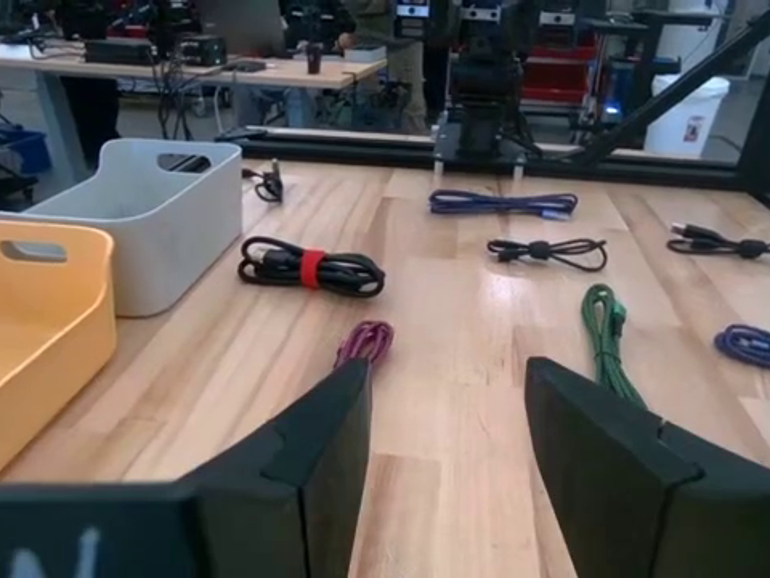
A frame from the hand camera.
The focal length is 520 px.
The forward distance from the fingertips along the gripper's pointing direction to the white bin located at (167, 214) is 26.8 cm.
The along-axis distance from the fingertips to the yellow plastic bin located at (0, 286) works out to 23.5 cm.
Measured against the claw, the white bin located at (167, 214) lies left.
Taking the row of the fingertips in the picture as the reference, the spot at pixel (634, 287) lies above it.
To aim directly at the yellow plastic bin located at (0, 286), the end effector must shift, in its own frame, down.
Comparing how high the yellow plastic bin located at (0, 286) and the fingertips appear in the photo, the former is higher.
